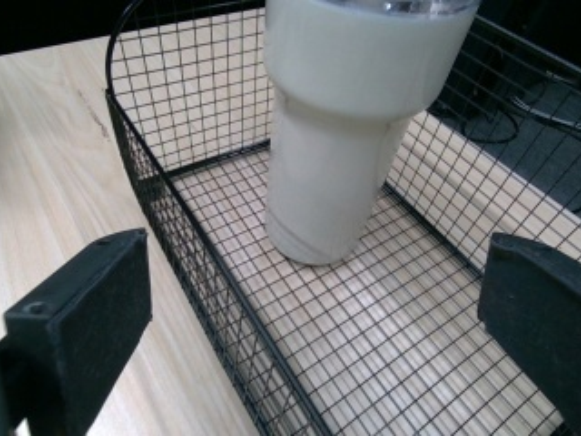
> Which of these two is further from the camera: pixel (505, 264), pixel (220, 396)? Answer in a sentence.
Pixel (220, 396) sits farther back.
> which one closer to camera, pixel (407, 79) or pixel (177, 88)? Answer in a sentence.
Pixel (407, 79) is closer to the camera.
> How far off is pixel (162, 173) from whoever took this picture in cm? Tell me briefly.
Roughly 21.6 cm from the viewpoint.
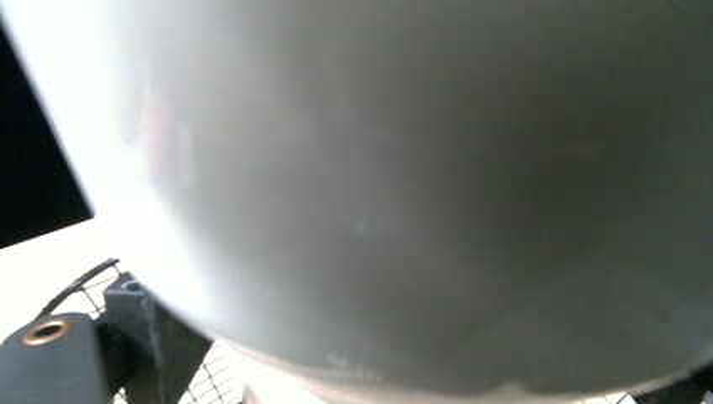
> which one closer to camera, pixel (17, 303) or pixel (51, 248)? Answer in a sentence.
Pixel (17, 303) is closer to the camera.
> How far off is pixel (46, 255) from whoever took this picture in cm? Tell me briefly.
Roughly 36.3 cm from the viewpoint.
